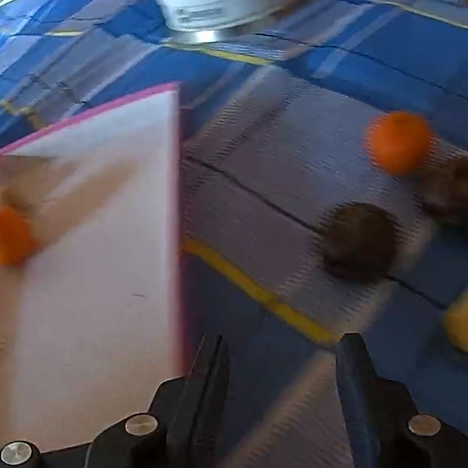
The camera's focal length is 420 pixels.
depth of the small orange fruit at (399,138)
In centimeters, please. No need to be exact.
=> 23
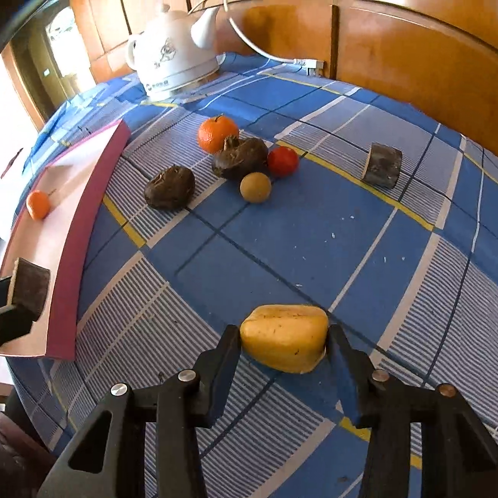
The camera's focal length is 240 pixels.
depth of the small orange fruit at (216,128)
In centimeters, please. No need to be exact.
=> 18
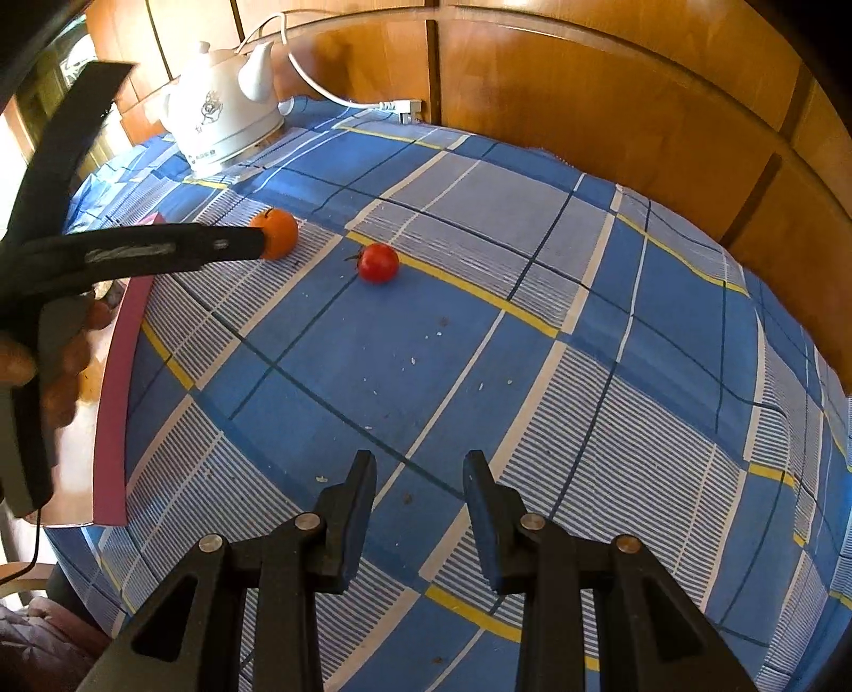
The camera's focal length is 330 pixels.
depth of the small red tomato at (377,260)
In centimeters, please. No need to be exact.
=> 19
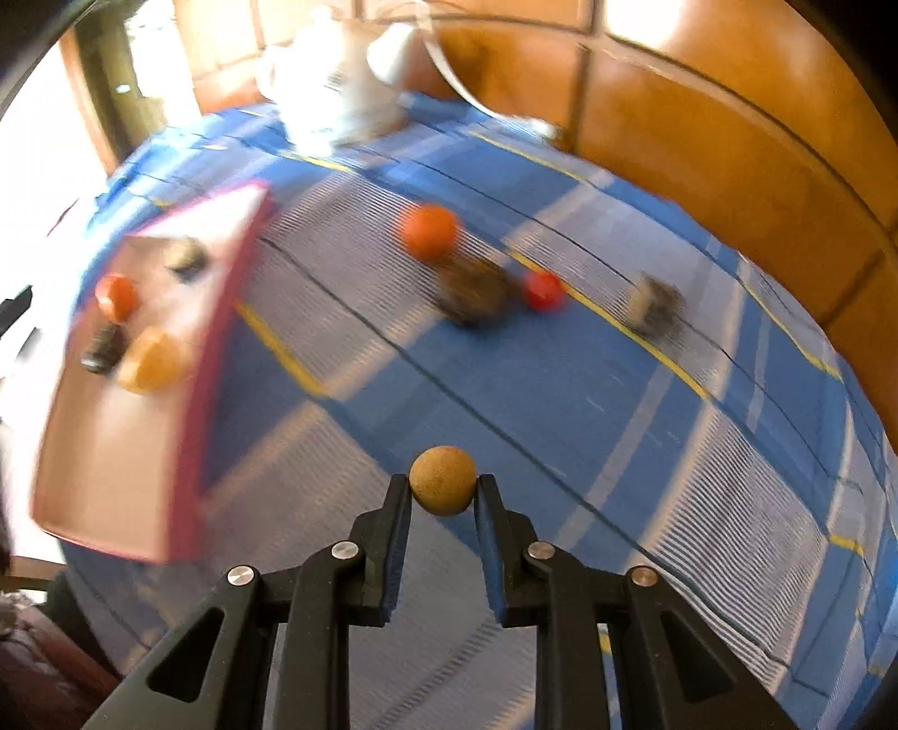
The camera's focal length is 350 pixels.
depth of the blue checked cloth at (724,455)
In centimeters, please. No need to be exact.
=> 16
